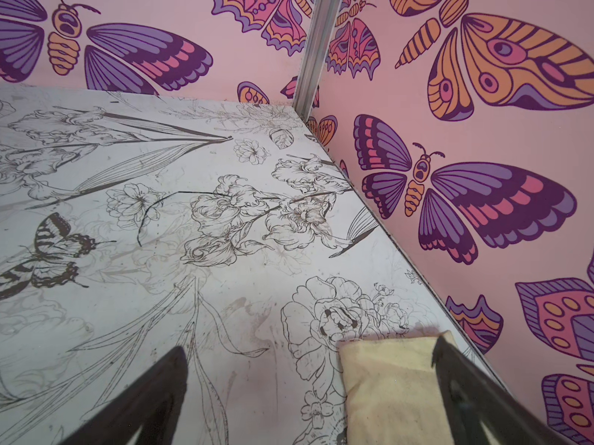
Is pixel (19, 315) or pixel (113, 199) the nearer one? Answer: Between pixel (19, 315) and pixel (113, 199), the lens is nearest to pixel (19, 315).
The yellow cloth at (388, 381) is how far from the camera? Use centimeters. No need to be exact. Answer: In camera coordinates, the yellow cloth at (388, 381) has a depth of 21 centimetres.
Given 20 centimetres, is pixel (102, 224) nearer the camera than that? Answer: no
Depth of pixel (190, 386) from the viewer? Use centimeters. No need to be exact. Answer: The distance from the camera to pixel (190, 386) is 19 centimetres.
